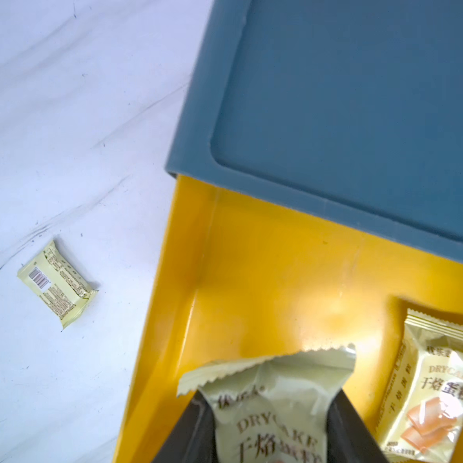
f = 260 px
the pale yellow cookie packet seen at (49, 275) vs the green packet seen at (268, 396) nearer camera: The green packet
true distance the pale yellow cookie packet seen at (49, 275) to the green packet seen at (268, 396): 31.2 centimetres
